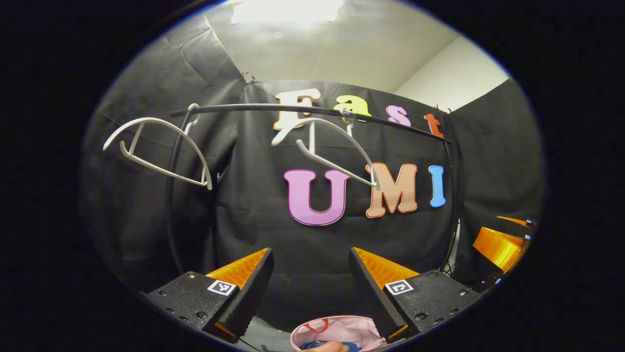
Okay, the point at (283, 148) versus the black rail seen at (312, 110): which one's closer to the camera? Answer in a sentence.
It's the black rail seen at (312, 110).
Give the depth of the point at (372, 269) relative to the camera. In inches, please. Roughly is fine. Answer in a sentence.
Its depth is about 4 inches.
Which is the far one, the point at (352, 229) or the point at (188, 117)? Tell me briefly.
The point at (352, 229), I'd say.
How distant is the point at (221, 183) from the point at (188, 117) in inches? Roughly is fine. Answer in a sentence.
That's roughly 18 inches.
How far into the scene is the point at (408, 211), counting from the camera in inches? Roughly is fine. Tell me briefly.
About 26 inches from the camera.
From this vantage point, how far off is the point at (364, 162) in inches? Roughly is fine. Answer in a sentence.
I'd say 28 inches.
